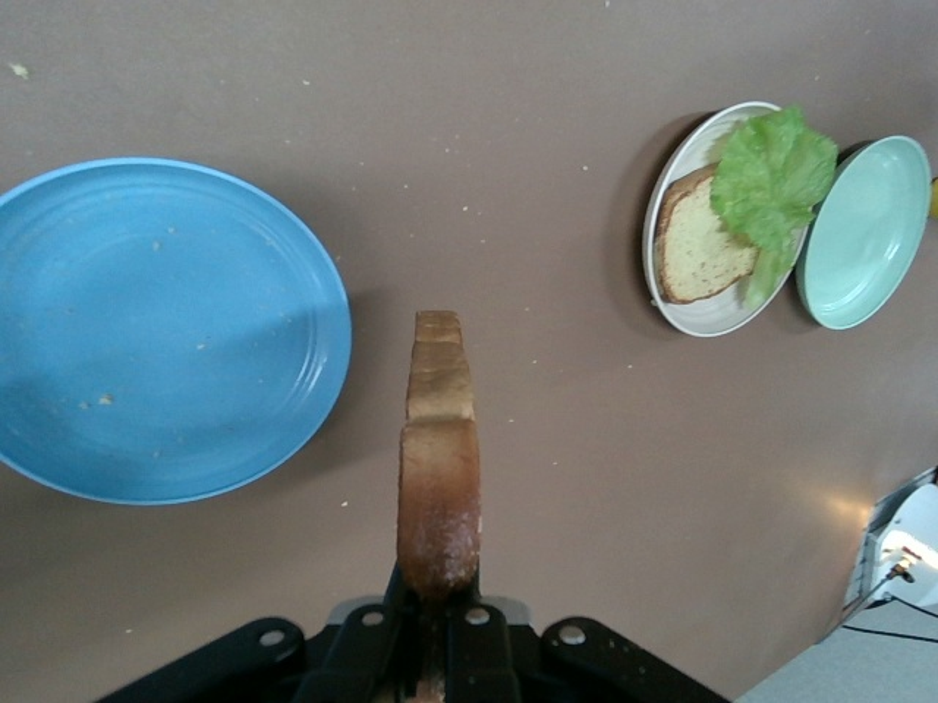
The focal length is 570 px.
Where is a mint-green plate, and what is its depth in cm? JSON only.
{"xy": [865, 237], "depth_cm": 61.8}
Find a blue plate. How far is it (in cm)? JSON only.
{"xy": [178, 322], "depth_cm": 32.4}
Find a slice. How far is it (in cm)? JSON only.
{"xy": [701, 259], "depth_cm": 48.3}
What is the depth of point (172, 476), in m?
0.344
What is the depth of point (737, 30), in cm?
45.0
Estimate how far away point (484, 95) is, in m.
0.372
